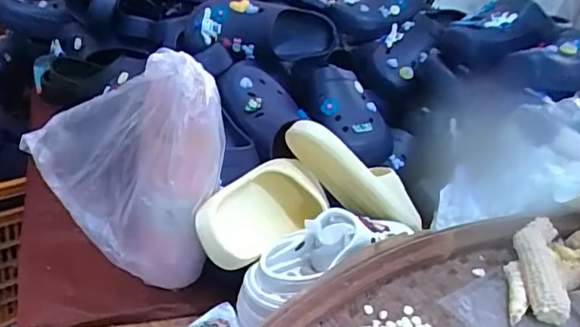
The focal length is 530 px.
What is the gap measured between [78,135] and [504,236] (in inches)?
20.28

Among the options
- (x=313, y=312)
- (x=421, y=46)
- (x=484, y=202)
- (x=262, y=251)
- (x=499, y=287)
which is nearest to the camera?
(x=313, y=312)

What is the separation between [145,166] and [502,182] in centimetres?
45.2

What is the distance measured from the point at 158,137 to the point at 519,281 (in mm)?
433

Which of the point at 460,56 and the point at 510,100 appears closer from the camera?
the point at 510,100

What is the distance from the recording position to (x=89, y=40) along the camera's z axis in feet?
3.395

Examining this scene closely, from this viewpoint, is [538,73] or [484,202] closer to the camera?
[484,202]

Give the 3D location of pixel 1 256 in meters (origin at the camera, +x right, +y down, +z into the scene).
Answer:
(-0.641, 0.207, 1.172)

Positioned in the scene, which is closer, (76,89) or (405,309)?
(405,309)

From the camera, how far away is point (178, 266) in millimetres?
594

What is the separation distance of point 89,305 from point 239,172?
0.222 meters

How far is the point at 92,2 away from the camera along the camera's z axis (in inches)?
40.26

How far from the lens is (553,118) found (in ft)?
2.372

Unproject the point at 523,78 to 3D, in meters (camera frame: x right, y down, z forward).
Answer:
(0.360, -0.131, 0.811)

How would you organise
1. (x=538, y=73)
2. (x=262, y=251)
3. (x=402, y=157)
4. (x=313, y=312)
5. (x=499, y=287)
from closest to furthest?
1. (x=313, y=312)
2. (x=262, y=251)
3. (x=499, y=287)
4. (x=538, y=73)
5. (x=402, y=157)

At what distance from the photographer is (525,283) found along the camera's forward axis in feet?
1.935

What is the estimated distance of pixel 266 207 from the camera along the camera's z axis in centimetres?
62.0

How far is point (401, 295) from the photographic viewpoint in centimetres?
59.4

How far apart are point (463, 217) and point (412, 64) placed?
15.68 inches

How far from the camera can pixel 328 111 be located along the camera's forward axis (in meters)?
0.797

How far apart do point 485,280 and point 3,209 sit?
3.184 ft

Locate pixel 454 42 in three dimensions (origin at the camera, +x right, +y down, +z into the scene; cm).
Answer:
(28.9, -21.3, 92.3)

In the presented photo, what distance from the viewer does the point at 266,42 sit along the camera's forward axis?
95.7 centimetres
